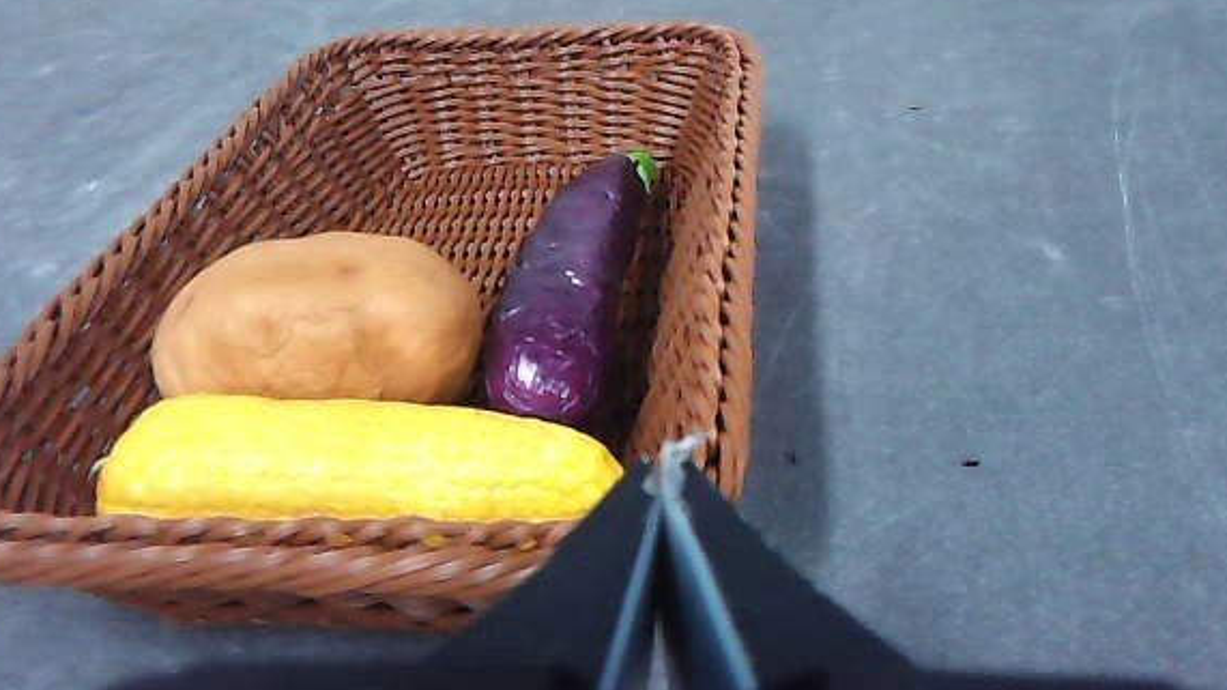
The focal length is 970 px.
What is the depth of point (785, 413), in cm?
30.6
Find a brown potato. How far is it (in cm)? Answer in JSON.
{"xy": [316, 317], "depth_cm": 25.2}
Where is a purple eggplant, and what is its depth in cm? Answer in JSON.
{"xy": [566, 295], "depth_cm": 27.4}
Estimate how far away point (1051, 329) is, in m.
0.331
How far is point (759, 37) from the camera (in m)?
0.558
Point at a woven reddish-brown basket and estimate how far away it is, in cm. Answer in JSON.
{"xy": [398, 104], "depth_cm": 41.9}
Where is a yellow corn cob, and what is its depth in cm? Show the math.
Location: (357, 458)
Edges: (106, 456), (615, 461)
Span in pixels = sqrt((615 - 106)^2 + (461 - 456)^2) = 509 px
Real span: about 12.2 cm
Distance from the camera = focal length * real span / span in pixels = 970 * 12.2 / 509 = 23.2 cm
